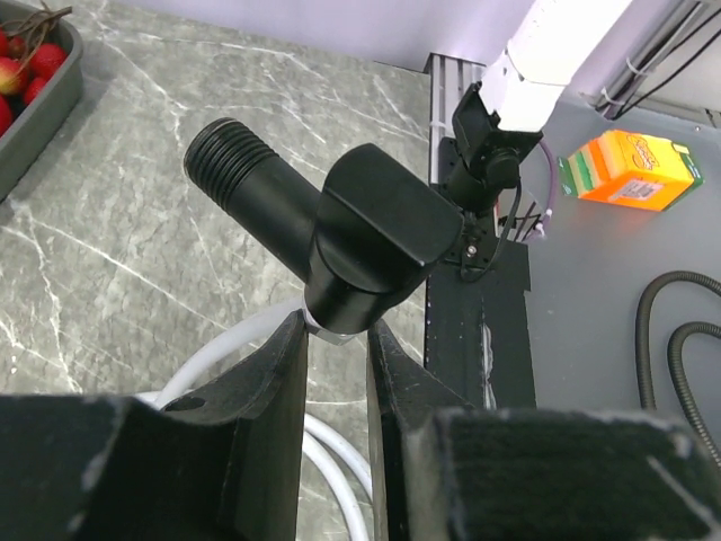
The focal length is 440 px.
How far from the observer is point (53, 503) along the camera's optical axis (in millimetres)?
31

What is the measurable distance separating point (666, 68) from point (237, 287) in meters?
0.71

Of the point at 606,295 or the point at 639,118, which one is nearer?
the point at 606,295

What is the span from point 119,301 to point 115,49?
377 mm

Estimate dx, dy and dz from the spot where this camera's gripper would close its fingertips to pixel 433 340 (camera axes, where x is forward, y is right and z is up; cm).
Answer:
(30.8, 8.3, -5.2)

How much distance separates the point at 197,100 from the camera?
1.846 ft

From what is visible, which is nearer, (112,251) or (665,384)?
(112,251)

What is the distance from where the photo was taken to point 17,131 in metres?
0.42

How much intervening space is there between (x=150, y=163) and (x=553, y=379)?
0.50 m

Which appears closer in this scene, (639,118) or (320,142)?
(320,142)

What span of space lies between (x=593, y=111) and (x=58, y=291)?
2.561 ft

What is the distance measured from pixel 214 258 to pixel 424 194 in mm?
412

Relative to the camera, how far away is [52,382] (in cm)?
37.3

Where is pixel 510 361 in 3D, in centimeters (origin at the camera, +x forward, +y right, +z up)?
(46.0, 15.9, -9.2)

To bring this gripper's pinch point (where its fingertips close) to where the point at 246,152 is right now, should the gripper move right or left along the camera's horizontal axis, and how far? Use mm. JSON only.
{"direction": "left", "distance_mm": 22}

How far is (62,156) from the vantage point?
48.4 cm

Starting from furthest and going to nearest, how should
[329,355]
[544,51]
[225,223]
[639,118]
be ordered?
[639,118]
[225,223]
[329,355]
[544,51]

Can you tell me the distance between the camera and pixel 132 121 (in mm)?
527

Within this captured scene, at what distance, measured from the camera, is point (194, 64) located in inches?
23.39

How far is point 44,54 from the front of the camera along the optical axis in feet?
1.56

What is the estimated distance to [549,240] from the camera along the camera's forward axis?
554 mm

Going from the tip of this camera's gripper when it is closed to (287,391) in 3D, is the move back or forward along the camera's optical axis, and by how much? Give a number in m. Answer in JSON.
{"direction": "back", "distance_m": 0.049}

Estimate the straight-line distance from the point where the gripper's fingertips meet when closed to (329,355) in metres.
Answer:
0.29

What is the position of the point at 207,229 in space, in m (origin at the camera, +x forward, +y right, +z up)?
(0.474, -0.163, 0.047)

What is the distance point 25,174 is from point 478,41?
63.8cm

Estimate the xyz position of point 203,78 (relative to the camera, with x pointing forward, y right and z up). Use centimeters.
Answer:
(58.6, -20.8, 26.1)

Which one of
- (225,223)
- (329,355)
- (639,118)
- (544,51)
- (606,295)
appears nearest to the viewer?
(544,51)
